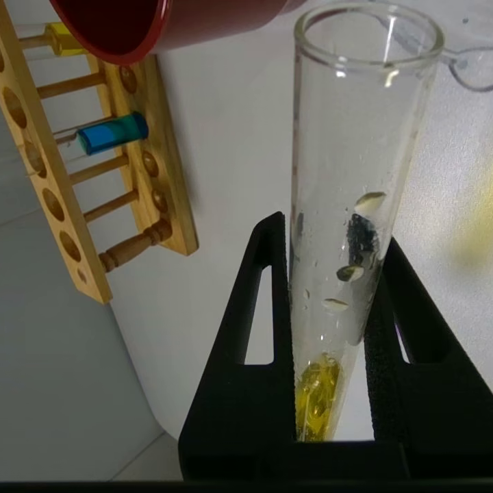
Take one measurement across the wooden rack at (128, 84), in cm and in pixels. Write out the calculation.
Real span ≈ 9.3 cm
Edges: (21, 155), (165, 96)
Apparent span = sqrt((165 - 21)^2 + (155 - 96)^2) = 156 px
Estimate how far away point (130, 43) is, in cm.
15.8
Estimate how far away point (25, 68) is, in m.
0.22
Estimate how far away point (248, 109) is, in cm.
24.8
